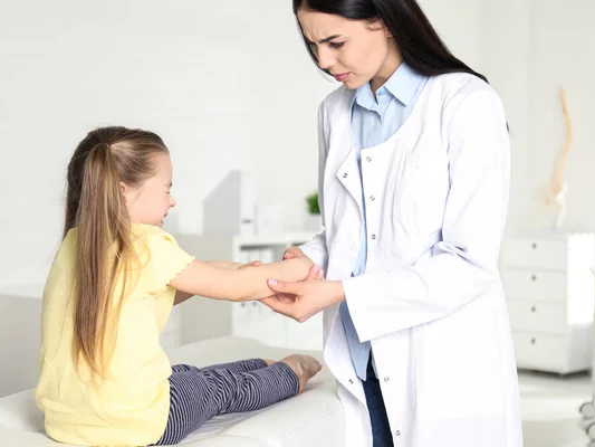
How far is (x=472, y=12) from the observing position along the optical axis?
6271mm

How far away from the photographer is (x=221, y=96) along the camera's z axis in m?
4.55

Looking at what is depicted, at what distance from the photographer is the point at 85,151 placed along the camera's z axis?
173 centimetres

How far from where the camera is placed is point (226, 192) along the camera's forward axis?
4341 mm

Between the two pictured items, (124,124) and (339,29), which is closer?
(339,29)

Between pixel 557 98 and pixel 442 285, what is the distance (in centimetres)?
468

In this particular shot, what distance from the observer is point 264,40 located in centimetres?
480

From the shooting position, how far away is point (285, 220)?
4968 mm

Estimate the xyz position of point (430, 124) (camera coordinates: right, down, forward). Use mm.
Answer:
(227, -169, 1595)

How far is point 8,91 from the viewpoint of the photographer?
3.50m

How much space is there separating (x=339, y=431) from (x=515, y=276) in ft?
12.9

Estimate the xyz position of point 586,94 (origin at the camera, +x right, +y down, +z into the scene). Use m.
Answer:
(1.78, -0.80, 5.76)

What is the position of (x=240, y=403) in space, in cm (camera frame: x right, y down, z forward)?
(-12, 39, 200)

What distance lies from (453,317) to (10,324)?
227 centimetres

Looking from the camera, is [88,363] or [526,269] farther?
[526,269]

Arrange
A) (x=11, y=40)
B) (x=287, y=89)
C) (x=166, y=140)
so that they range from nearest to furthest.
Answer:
(x=11, y=40) < (x=166, y=140) < (x=287, y=89)

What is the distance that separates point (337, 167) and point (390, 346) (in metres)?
0.35

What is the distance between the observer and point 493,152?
5.11ft

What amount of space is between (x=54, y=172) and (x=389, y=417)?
2.41 metres

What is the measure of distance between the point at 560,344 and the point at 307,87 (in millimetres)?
2062

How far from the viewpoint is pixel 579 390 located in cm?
504

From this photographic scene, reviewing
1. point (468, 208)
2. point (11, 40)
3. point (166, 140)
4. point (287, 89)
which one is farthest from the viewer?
point (287, 89)

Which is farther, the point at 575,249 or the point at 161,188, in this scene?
the point at 575,249
